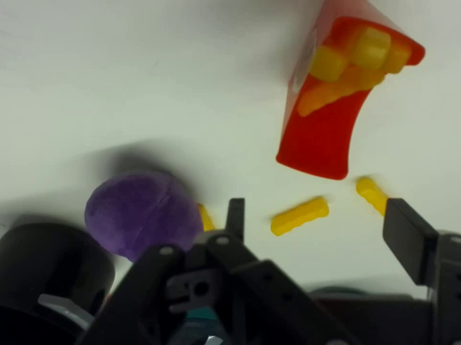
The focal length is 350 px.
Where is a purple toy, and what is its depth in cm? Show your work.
Position in the image: (141, 210)
Opposite edges: (87, 226), (195, 203)
Size in pixels = sqrt((195 - 87)**2 + (226 - 203)**2) = 110 px
True size ~ 7.7 cm
Depth = focal length * true size / size in pixels = 350 * 7.7 / 110 = 24.5 cm
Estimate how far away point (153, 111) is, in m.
0.24
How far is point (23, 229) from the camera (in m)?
0.32
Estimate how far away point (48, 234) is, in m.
0.32
